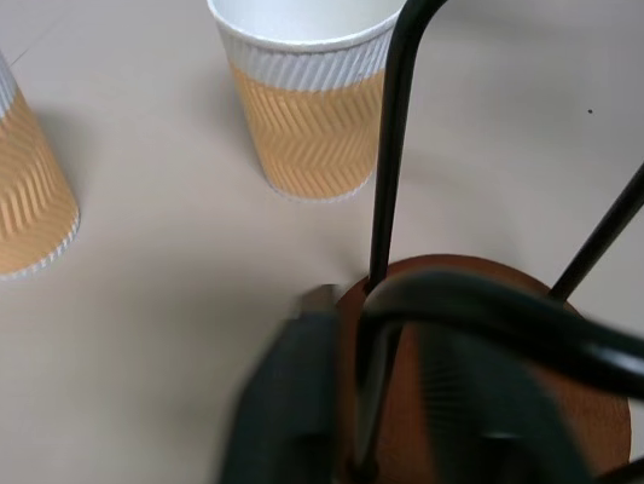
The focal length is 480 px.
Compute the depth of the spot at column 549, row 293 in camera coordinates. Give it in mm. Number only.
176
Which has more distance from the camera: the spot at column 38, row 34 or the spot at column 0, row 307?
spot at column 38, row 34
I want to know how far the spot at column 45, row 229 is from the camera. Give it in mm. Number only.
196
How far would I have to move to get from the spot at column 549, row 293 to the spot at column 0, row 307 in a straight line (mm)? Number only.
218
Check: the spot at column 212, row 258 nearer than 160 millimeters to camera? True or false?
False.
